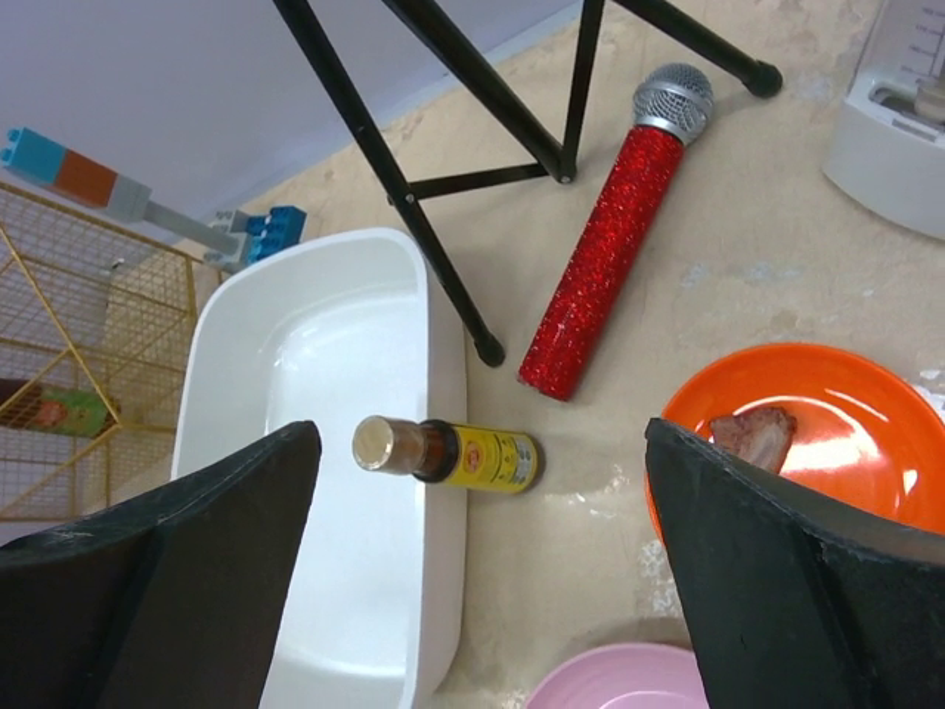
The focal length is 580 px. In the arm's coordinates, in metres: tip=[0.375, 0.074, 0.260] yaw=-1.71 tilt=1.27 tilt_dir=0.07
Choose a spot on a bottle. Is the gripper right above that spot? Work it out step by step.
Bottle: pixel (434, 451)
Where the gripper would land: (711, 503)
Gap right in the picture ≈ -0.108 m
Gap up in the picture ≈ 0.024 m
Picture right, in the arm's axes = (cos(yaw), sin(yaw)) = (cos(-1.71), sin(-1.71)) = (-0.139, -0.990)
Picture up, in the arm's axes = (-sin(yaw), cos(yaw)) = (0.990, -0.139)
Move = gap right × picture right + gap up × picture up = -0.108 × (-0.139, -0.990) + 0.024 × (0.990, -0.139) = (0.039, 0.104) m
New position = tip + move = (0.375, 0.074) + (0.039, 0.104) = (0.414, 0.178) m
Distance to move = √(0.039² + 0.104²) = 0.111 m
Lined up (within 0.02 m)? 0.111 ≥ 0.02, so no
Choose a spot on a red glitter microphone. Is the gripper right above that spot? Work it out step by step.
Red glitter microphone: pixel (674, 96)
Where the gripper would land: (711, 503)
Gap right in the picture ≈ 0.023 m (measured in the arm's xy plane; from this camera angle, the point appears left of the landing spot)
Gap up in the picture ≈ 0.240 m
Picture right, in the arm's axes = (cos(yaw), sin(yaw)) = (cos(-1.71), sin(-1.71)) = (-0.139, -0.990)
Picture up, in the arm's axes = (-sin(yaw), cos(yaw)) = (0.990, -0.139)
Move = gap right × picture right + gap up × picture up = 0.023 × (-0.139, -0.990) + 0.240 × (0.990, -0.139) = (0.234, -0.056) m
New position = tip + move = (0.375, 0.074) + (0.234, -0.056) = (0.609, 0.018) m
Distance to move = √(0.234² + (-0.056)²) = 0.241 m
Lined up (within 0.02 m)? 0.241 ≥ 0.02, so no
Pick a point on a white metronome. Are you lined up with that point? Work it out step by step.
White metronome: pixel (888, 148)
Where the gripper would land: (711, 503)
Gap right in the picture ≈ 0.119 m
Gap up in the picture ≈ 0.156 m
Picture right, in the arm's axes = (cos(yaw), sin(yaw)) = (cos(-1.71), sin(-1.71)) = (-0.139, -0.990)
Picture up, in the arm's axes = (-sin(yaw), cos(yaw)) = (0.990, -0.139)
Move = gap right × picture right + gap up × picture up = 0.119 × (-0.139, -0.990) + 0.156 × (0.990, -0.139) = (0.138, -0.139) m
New position = tip + move = (0.375, 0.074) + (0.138, -0.139) = (0.513, -0.065) m
Distance to move = √(0.138² + (-0.139)²) = 0.196 m
Lined up (within 0.02 m)? 0.196 ≥ 0.02, so no
